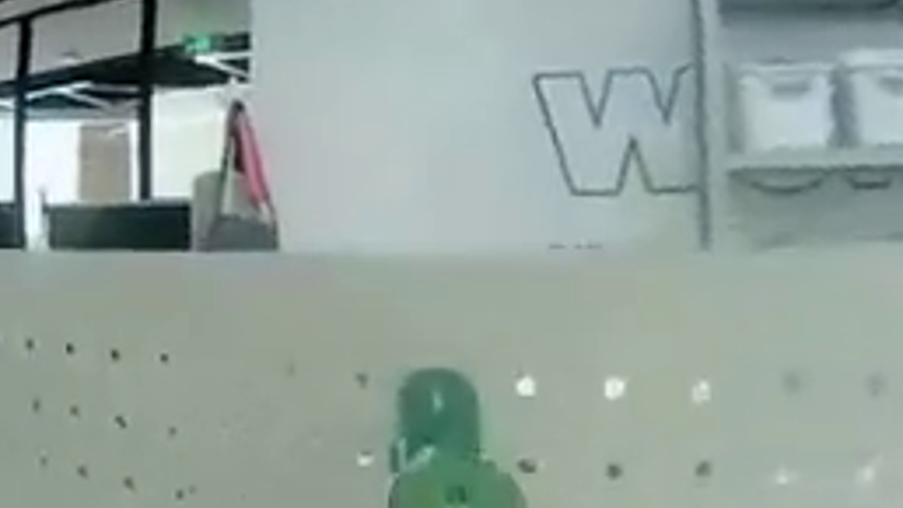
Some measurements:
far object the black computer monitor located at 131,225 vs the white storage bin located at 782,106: the black computer monitor
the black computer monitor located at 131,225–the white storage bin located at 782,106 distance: 292 cm
